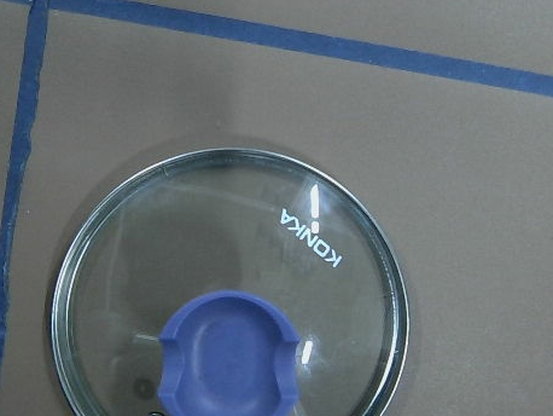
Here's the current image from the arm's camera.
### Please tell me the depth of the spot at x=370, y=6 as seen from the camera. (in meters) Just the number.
0.269

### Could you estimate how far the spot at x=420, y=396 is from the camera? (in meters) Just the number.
0.291

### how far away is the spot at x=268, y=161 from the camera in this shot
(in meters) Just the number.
0.272

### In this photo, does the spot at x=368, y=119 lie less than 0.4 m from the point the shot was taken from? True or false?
True.

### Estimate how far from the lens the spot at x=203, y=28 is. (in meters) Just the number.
0.265

